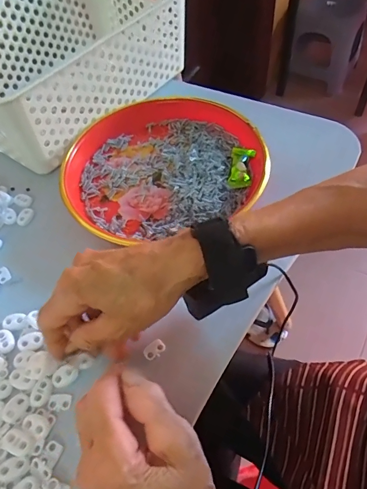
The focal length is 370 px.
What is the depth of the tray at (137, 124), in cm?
41.8
